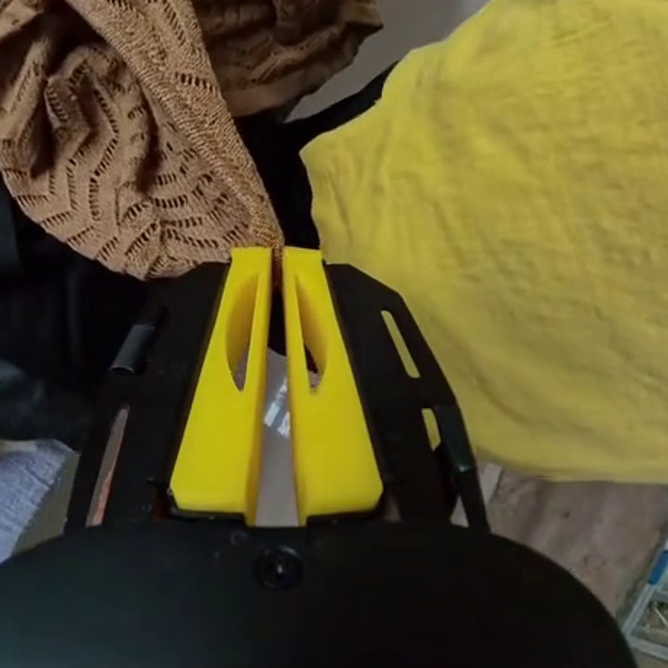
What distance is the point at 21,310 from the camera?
0.231 meters

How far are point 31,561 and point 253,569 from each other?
3.4 cm

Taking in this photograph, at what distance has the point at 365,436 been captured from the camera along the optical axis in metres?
0.078

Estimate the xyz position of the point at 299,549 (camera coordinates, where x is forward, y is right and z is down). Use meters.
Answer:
(0.055, -0.004, 0.031)

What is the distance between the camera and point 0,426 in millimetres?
245

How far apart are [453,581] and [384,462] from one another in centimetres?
2.6

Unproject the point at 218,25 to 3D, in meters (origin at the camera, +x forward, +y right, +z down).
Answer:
(0.286, -0.101, -0.274)

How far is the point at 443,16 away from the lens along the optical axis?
4.996 ft

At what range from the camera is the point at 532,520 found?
2.753 metres

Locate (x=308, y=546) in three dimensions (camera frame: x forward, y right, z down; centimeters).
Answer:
(5.6, -0.3, 3.1)

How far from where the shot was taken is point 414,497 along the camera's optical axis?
7.0cm

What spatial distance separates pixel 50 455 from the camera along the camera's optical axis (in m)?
0.317

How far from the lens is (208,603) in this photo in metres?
0.048

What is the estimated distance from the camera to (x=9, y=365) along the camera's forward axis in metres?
0.235
